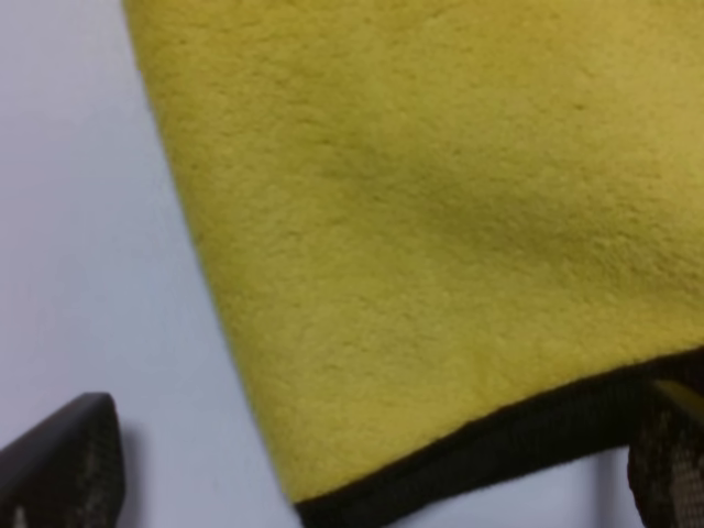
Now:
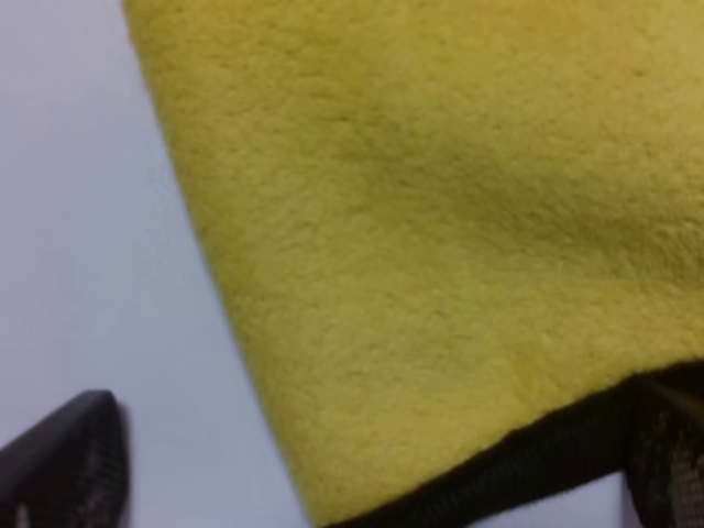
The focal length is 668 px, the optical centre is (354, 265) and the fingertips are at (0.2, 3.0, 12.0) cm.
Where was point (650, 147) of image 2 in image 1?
[587, 172]
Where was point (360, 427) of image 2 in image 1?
[333, 414]
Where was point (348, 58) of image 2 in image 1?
[330, 90]
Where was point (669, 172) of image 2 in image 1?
[603, 193]
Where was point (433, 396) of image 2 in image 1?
[400, 389]
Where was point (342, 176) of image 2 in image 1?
[324, 192]
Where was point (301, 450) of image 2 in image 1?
[280, 433]
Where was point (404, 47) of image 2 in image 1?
[378, 81]
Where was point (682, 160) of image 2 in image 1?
[614, 183]
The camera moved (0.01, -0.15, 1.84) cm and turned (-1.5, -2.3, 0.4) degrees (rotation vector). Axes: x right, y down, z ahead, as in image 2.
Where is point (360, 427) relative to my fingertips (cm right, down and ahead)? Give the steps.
In image 1: (333, 414)
Lens distortion: small
With the camera's turn undone = (333, 414) rotated by (1.5, 2.3, -0.4) degrees = (361, 396)
Disparity in y = 396 - 427 = -31 px
Pixels from centre = 396 - 265 = 131 px
Depth = (focal length * move down - pixels from centre * move ahead) / disparity = (668 * (-0.15) - 131 * 1.84) / (-31) = (-100.2 - 241.04) / (-31) = -341.24 / (-31) = 11.0 cm
Right of the camera = (x - centre x) * depth / focal length = (360 - 354) * 11.0 / 668 = 0.1 cm
Down from the camera = (y - centre y) * depth / focal length = (427 - 265) * 11.0 / 668 = 2.7 cm
From the fingertips = (right, down, depth) - fingertips = (0.1, 2.7, 11.0) - (0.2, 3.0, 12.0) = (-0.1, -0.3, -1.0) cm
Between the fingers? yes
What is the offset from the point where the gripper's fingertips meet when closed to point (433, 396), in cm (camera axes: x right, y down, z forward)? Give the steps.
In image 1: (400, 389)
Lens distortion: small
With the camera's turn undone = (400, 389) rotated by (1.5, 2.3, -0.4) degrees = (428, 371)
Disparity in y = 371 - 396 = -25 px
Pixels from centre = 371 - 265 = 106 px
Depth = (focal length * move down - pixels from centre * move ahead) / disparity = (668 * (-0.15) - 106 * 1.84) / (-25) = (-100.2 - 195.04) / (-25) = -295.24 / (-25) = 11.8 cm
Right of the camera = (x - centre x) * depth / focal length = (433 - 354) * 11.8 / 668 = 1.4 cm
Down from the camera = (y - centre y) * depth / focal length = (396 - 265) * 11.8 / 668 = 2.3 cm
From the fingertips = (right, down, depth) - fingertips = (1.4, 2.3, 11.8) - (0.2, 3.0, 12.0) = (1.2, -0.7, -0.2) cm
Between the fingers? yes
